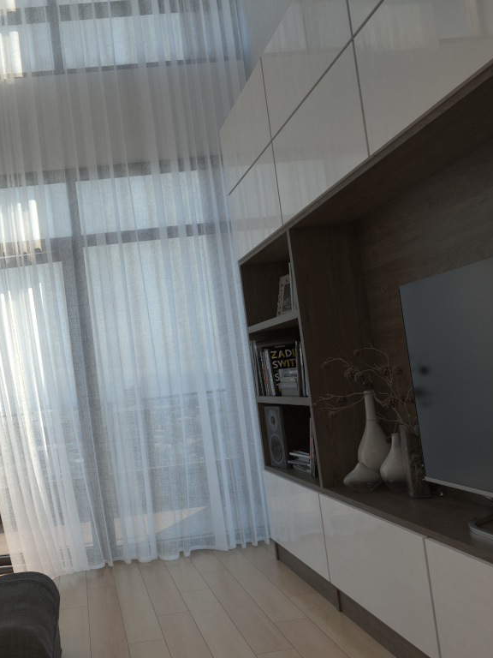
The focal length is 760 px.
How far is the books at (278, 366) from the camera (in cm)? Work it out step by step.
Opposite edges: (281, 345), (281, 395)
True size ≈ 26.5 cm
Size in the image = 395 - 345 = 50 px
Distance = focal length · true size / size in the image = 760 · 26.5 / 50 = 402.8 cm
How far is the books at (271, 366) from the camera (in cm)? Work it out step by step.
Opposite edges: (276, 341), (276, 396)
True size ≈ 30.5 cm
Size in the image = 396 - 341 = 55 px
Distance = focal length · true size / size in the image = 760 · 30.5 / 55 = 421.5 cm
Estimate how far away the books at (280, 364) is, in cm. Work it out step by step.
Opposite edges: (278, 345), (278, 395)
True size ≈ 27.6 cm
Size in the image = 395 - 345 = 50 px
Distance = focal length · true size / size in the image = 760 · 27.6 / 50 = 419.5 cm
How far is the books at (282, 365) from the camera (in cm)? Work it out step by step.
Opposite edges: (282, 344), (285, 394)
True size ≈ 26.3 cm
Size in the image = √((285 - 282)² + (394 - 344)²) = 50 px
Distance = focal length · true size / size in the image = 760 · 26.3 / 50 = 399.8 cm
